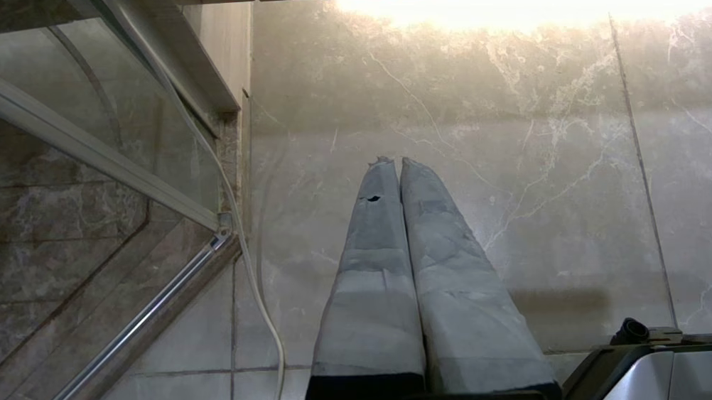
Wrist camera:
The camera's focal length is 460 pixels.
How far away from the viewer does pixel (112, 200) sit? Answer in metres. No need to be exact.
Around 0.60 m.
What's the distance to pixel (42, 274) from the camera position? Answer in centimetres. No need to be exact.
58 cm, roughly.
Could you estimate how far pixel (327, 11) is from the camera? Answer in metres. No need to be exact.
Pixel (327, 11) sits about 0.68 m away.
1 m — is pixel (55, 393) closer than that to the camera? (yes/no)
yes
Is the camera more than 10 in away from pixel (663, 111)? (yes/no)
yes
